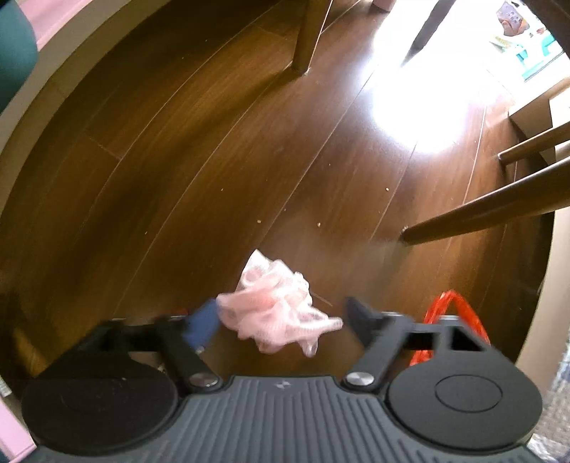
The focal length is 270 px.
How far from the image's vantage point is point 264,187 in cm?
41.1

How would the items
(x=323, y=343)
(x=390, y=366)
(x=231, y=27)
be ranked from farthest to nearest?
(x=231, y=27), (x=323, y=343), (x=390, y=366)

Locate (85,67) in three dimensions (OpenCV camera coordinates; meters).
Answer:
(-0.475, -0.415, 0.408)

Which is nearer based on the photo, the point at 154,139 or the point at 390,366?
the point at 390,366

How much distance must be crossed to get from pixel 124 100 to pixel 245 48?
0.27 m

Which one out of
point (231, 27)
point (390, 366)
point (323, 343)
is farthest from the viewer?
point (231, 27)

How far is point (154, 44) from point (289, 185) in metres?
0.47

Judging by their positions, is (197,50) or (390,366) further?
(197,50)

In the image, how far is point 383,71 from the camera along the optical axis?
0.46 metres

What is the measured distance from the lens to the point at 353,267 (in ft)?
1.33

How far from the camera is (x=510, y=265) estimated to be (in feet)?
1.38

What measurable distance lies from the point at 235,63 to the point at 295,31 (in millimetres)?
166

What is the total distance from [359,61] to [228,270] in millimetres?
490

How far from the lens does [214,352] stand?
38.0 cm

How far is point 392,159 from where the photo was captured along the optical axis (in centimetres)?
43.2

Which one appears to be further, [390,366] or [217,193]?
[217,193]

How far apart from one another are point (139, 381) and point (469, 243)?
53.9cm

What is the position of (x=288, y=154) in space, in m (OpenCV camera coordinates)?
(0.010, -0.138, 0.419)

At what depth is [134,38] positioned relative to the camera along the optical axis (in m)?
0.44

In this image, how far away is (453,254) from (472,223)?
20.6 centimetres

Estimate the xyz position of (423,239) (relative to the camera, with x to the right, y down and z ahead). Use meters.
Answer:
(0.208, 0.000, 0.354)

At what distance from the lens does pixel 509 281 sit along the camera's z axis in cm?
41.8

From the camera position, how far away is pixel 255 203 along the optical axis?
0.41 meters
